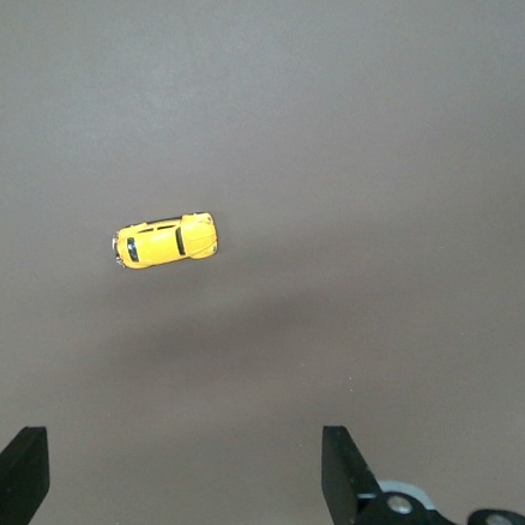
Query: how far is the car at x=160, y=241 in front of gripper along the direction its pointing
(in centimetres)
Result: 31.3 cm ahead.
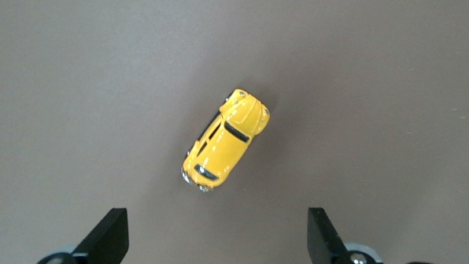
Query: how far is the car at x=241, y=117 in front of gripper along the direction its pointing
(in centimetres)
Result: 13.2 cm ahead.
